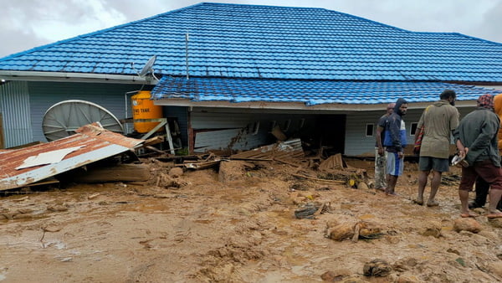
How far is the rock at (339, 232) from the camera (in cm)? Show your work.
Edge pixels: (327, 235), (354, 229)
Actual span ≈ 34.4 cm
Span in the image = sqrt((354 - 327)^2 + (235 - 229)^2) = 28 px
Focal length ≈ 290 px
Distance from the camera = focal length * actual span / span in the image = 290 * 34.4 / 28 = 356.3 cm
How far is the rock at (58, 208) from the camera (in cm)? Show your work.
Edge pixels: (46, 208), (68, 207)
Actual span ≈ 31.8 cm
Span in the image = sqrt((68 - 46)^2 + (208 - 207)^2) = 22 px
Distance from the camera = focal length * actual span / span in the image = 290 * 31.8 / 22 = 419.2 cm
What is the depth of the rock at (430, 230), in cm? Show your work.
Edge pixels: (421, 232), (441, 232)
Actual span ≈ 24.6 cm
Span in the image = 441 - 421 = 20 px
Distance from the camera = focal length * actual span / span in the image = 290 * 24.6 / 20 = 356.7 cm
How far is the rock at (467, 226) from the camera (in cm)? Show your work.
Edge pixels: (453, 224), (481, 226)
Actual span ≈ 37.0 cm
Span in the image = sqrt((481 - 453)^2 + (226 - 224)^2) = 28 px
Distance from the camera = focal length * actual span / span in the image = 290 * 37.0 / 28 = 383.2 cm
